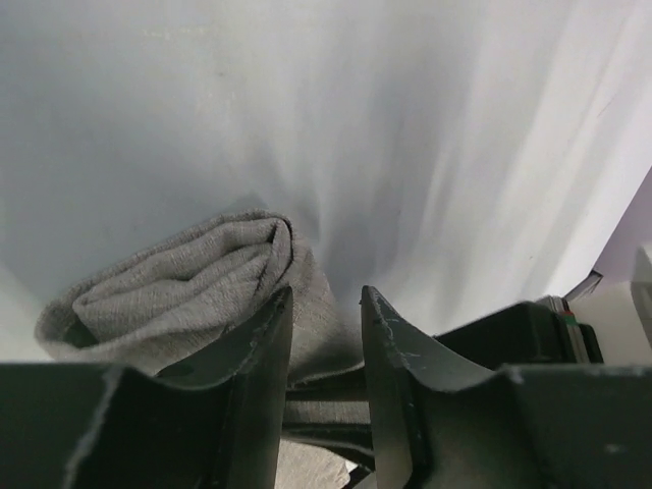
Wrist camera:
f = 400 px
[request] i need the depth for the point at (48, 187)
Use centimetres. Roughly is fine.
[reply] That's 9 centimetres.
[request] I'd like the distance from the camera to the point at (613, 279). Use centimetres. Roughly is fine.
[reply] Its depth is about 66 centimetres.
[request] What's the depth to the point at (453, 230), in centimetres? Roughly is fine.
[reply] Roughly 25 centimetres from the viewpoint.
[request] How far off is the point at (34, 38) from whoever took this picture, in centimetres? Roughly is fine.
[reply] 8 centimetres.
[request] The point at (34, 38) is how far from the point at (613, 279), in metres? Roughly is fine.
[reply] It's about 0.80 metres.
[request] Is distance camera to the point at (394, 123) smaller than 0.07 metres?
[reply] Nope
